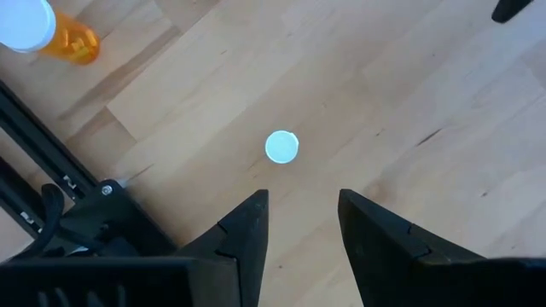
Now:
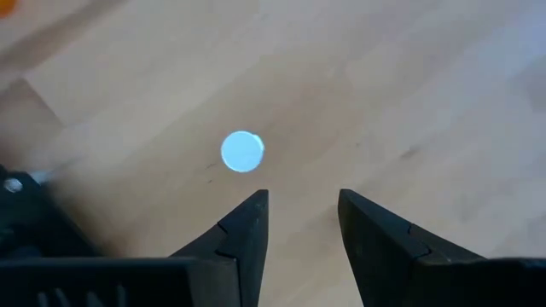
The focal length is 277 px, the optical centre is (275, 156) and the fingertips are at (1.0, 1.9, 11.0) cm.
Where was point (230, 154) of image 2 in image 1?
[272, 150]
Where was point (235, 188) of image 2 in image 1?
[276, 181]
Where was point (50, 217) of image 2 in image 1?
[135, 214]
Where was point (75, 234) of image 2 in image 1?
[154, 227]
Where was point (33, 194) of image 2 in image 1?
[120, 196]
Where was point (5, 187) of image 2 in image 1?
[101, 191]
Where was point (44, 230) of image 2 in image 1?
[130, 224]
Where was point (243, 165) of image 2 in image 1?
[283, 159]
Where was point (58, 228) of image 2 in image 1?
[141, 223]
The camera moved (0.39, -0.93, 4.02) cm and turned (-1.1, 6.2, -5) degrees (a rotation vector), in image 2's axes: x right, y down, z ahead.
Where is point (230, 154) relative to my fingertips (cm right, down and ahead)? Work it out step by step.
Match in image 1: (272, 150)
Lens distortion: small
Without the rotation = (272, 150) rotated by (1.1, -6.2, 5) degrees = (243, 143)
Shift in x = 243 - 230 = 13 px
Pixels from centre = 243 - 275 = -32 px
Depth = (focal length · move right - pixels from centre · move ahead) / shift = (277 · 0.39 - (-32) · 4.02) / 13 = (108.03 - (-128.64)) / 13 = 236.67 / 13 = 18.2 cm
Right of the camera = (x - centre x) · depth / focal length = (230 - 275) · 18.2 / 277 = -3.0 cm
Down from the camera = (y - centre y) · depth / focal length = (154 - 156) · 18.2 / 277 = -0.1 cm
From the fingertips = (right, down, depth) - fingertips = (-3.0, -0.1, 18.2) - (1.0, 1.9, 11.0) = (-4.0, -2.0, 7.2) cm
If I closed now, would that point be between the fingertips? no
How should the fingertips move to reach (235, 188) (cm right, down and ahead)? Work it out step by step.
Match in image 1: (276, 181)
Lens distortion: small
Without the rotation = (276, 181) rotated by (1.1, -6.2, 5) degrees = (244, 174)
Shift in y = 174 - 188 = -14 px
Pixels from centre = 174 - 156 = 18 px
Depth = (focal length · move down - pixels from centre · move ahead) / shift = (277 · (-0.93) - 18 · 4.02) / (-14) = (-257.61 - 72.36) / (-14) = -329.97 / (-14) = 23.6 cm
Right of the camera = (x - centre x) · depth / focal length = (235 - 275) · 23.6 / 277 = -3.4 cm
Down from the camera = (y - centre y) · depth / focal length = (188 - 156) · 23.6 / 277 = 2.7 cm
From the fingertips = (right, down, depth) - fingertips = (-3.4, 2.7, 23.6) - (1.0, 1.9, 11.0) = (-4.4, 0.8, 12.6) cm
If I closed now, would that point be between the fingertips? no
